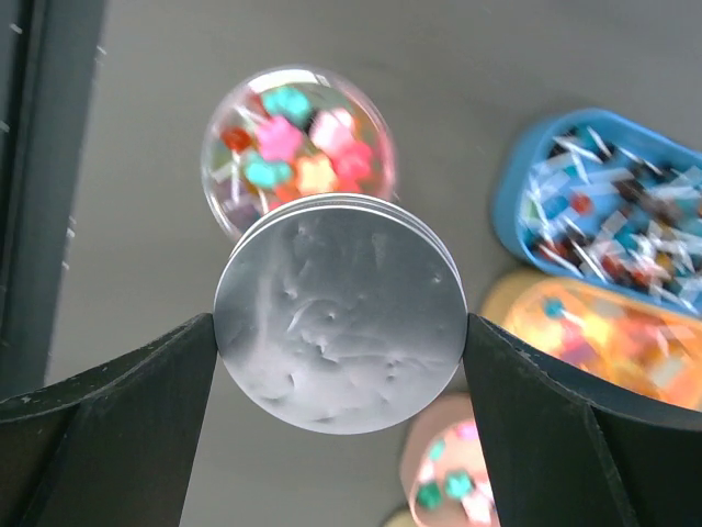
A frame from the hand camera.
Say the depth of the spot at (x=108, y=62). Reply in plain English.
Its depth is about 24.3 cm.
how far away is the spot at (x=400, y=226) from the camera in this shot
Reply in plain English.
Approximately 13.3 cm.
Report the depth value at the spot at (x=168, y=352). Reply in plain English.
Roughly 10.7 cm from the viewpoint.
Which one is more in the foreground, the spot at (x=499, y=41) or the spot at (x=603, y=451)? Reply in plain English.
the spot at (x=603, y=451)
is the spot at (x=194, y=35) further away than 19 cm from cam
Yes
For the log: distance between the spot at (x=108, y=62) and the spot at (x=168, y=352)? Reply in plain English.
Somewhere around 21.6 cm.
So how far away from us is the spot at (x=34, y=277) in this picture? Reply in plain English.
Approximately 27.1 cm.
